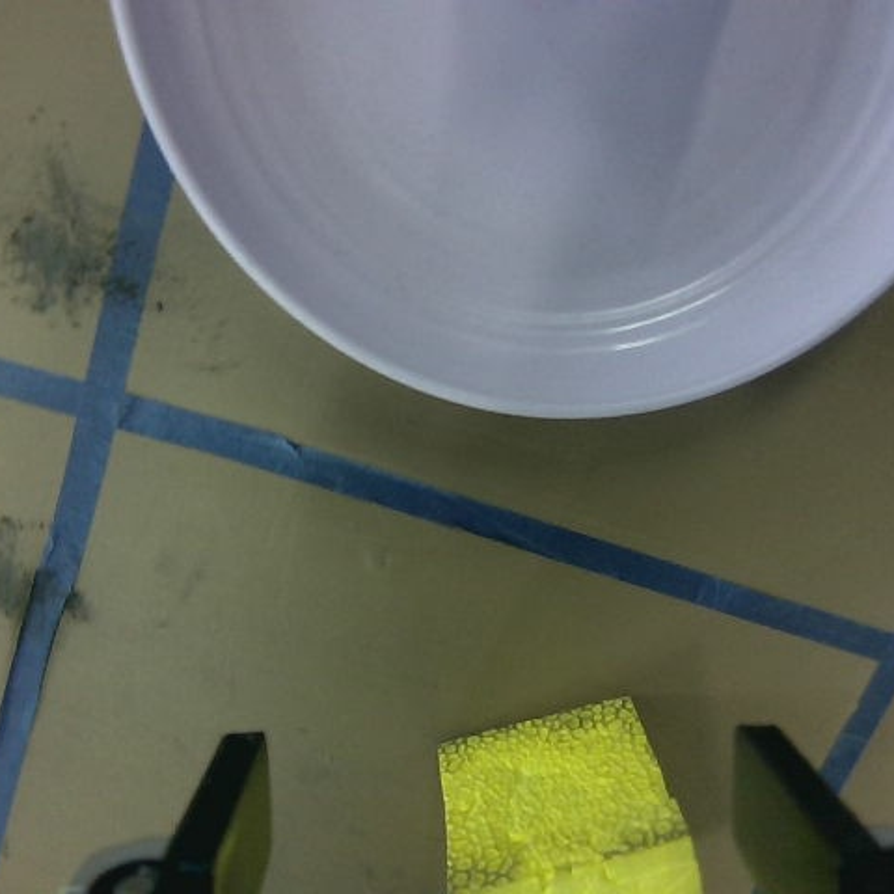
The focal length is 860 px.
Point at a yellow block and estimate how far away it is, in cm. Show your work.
Location: (557, 801)
Opposite edges: (446, 809), (669, 795)
Size in pixels = √((669 - 446)² + (809 - 795)²) = 223 px
Real size ≈ 5.9 cm
Distance = focal length · real size / size in pixels = 860 · 5.9 / 223 = 22.8 cm
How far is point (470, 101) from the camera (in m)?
0.205
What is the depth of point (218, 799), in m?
0.124
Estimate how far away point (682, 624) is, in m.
0.251
